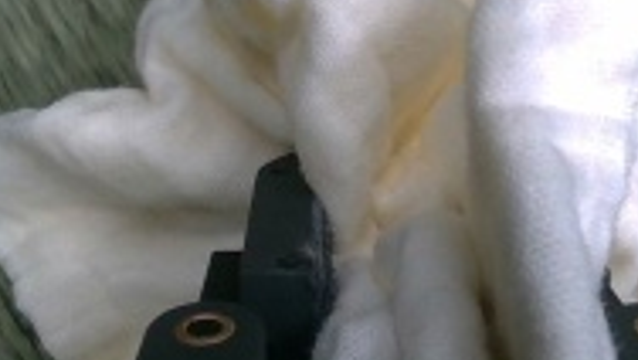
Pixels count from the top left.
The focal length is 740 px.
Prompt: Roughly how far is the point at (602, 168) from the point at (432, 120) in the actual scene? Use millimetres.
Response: Around 22 mm, point to point.

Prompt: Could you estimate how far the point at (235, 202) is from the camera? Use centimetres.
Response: Looks like 11.0 cm.

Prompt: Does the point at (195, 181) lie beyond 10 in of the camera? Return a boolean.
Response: False

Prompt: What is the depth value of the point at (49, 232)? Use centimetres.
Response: 12.1 cm, roughly.

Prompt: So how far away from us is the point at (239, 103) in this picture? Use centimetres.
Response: That's 11.3 cm.

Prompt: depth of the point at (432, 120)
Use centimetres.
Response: That's 9.3 cm.

